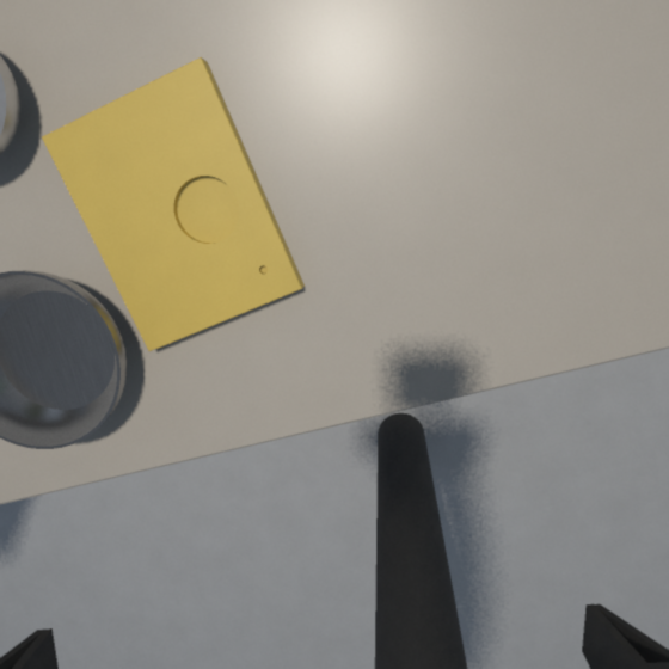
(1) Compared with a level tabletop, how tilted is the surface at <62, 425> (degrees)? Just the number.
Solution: 53
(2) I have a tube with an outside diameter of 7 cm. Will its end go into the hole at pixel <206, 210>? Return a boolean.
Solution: false
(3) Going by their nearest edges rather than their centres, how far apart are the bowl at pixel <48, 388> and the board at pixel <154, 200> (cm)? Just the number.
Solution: 1
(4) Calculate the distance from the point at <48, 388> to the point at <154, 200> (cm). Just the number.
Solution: 16
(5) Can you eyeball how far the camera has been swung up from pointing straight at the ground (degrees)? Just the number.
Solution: 14
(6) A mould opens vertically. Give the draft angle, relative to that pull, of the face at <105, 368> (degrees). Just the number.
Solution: 90
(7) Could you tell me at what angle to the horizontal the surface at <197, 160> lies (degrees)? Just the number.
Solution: 0
